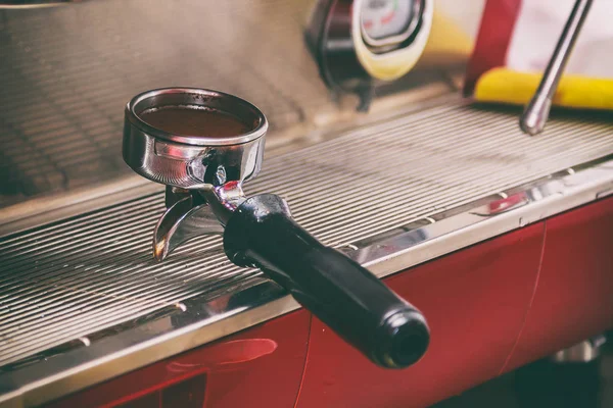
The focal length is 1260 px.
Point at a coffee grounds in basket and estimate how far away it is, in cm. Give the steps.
Pixel: (194, 121)
Edges: (139, 115), (250, 128)
Apparent span = √((250 − 139)² + (128 − 115)²) = 112 px
Physical span ≈ 5.6 cm
Depth = focal length × physical span / apparent span = 1260 × 5.6 / 112 = 63.0 cm
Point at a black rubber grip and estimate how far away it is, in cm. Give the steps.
Pixel: (326, 282)
Edges: (234, 212), (422, 355)
Apparent span = √((422 − 234)² + (355 − 212)²) = 236 px
Physical span ≈ 10.4 cm
Depth = focal length × physical span / apparent span = 1260 × 10.4 / 236 = 55.5 cm
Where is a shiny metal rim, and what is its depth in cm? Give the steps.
Pixel: (194, 139)
Edges: (126, 109), (267, 126)
Apparent span = √((267 − 126)² + (126 − 109)²) = 142 px
Physical span ≈ 6.9 cm
Depth = focal length × physical span / apparent span = 1260 × 6.9 / 142 = 61.2 cm
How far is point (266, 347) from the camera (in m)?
0.628
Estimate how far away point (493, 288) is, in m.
0.722
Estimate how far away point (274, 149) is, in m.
0.803
